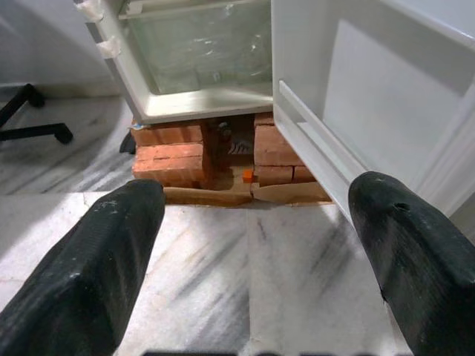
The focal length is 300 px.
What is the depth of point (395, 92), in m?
0.383
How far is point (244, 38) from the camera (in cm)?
71.0
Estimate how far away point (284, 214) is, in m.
0.843
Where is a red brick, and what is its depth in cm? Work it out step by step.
Location: (269, 176)
Edges: (257, 176), (292, 176)
Size in the image = 292 - 257 = 35 px
Actual size ≈ 9.4 cm
Distance from the camera = focal length * actual size / size in the image = 300 * 9.4 / 35 = 80.6 cm
